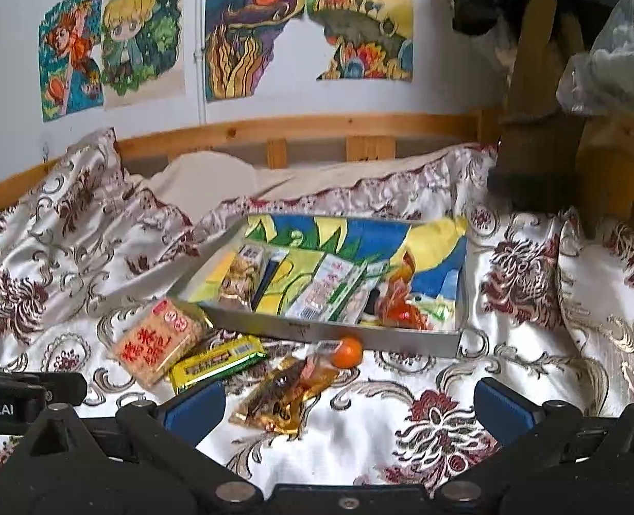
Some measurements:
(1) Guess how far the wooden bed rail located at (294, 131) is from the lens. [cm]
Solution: approximately 89.7 cm
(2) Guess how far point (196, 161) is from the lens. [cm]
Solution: approximately 86.2 cm
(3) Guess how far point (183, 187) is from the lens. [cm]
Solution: approximately 82.7 cm
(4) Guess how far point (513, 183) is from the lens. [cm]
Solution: approximately 52.8 cm
